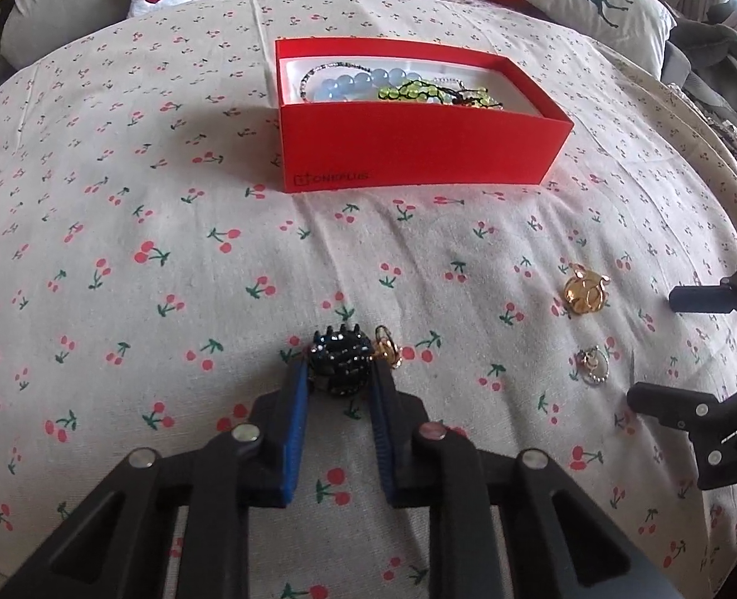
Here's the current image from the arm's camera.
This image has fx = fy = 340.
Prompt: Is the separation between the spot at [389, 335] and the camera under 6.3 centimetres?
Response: no

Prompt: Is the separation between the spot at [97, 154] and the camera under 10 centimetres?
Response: no

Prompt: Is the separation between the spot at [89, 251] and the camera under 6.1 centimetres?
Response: no

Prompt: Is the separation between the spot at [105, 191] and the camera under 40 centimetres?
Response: yes

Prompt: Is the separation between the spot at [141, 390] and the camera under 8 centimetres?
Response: no

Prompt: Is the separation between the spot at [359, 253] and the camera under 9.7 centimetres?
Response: no

